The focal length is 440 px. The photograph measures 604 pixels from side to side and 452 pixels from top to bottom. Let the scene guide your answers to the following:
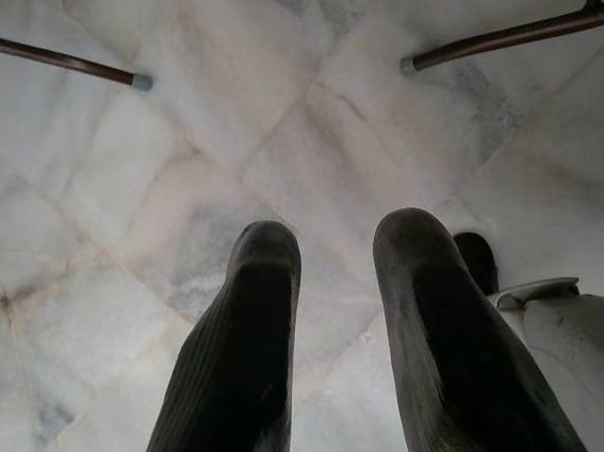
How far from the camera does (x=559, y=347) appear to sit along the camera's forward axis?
0.678 feet

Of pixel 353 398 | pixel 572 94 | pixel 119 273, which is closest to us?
pixel 572 94

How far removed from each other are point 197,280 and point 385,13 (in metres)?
0.532

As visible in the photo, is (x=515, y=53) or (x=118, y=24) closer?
(x=515, y=53)

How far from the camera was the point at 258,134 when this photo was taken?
2.365ft

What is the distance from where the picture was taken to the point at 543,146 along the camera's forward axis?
62.3 centimetres

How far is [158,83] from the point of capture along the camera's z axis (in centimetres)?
76.2

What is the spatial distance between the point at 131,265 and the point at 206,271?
146 mm

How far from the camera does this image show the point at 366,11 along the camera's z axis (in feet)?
2.213

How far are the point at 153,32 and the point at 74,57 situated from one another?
0.467ft

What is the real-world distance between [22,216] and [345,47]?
26.70 inches

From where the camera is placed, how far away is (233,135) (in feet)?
2.398

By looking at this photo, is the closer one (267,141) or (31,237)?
(267,141)

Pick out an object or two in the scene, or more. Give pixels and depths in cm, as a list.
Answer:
- pale tiled floor (314, 126): 70.0 cm

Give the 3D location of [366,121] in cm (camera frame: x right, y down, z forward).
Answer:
(10.1, -16.3, 68.0)

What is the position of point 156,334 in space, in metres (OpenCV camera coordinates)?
(-0.261, 0.194, 0.784)

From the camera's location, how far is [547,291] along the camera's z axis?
289 mm

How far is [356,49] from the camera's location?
68.0 centimetres
